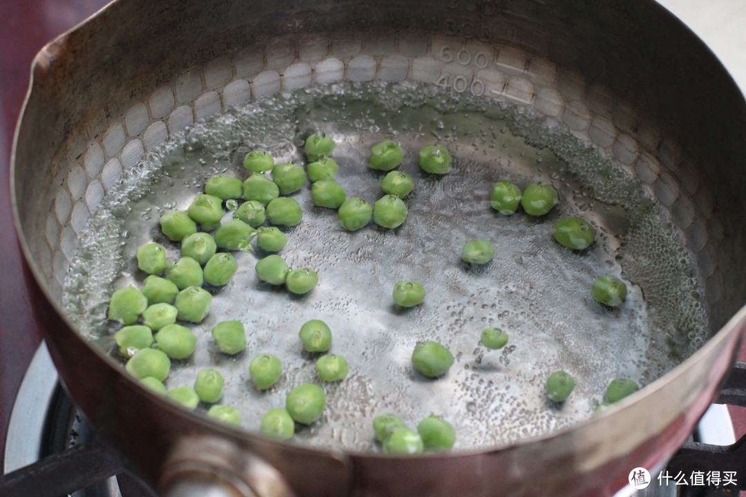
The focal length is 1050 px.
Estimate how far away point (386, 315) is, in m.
0.274
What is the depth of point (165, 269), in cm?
27.8
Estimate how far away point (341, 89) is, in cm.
32.4
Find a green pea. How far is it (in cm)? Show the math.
Pixel: (149, 364)
Endpoints: (124, 364), (170, 364)
Size in the image = 170 − 124 = 46 px
Physical size ≈ 1.1 cm
Depth = focal length × physical size / size in the image = 1050 × 1.1 / 46 = 25.1 cm
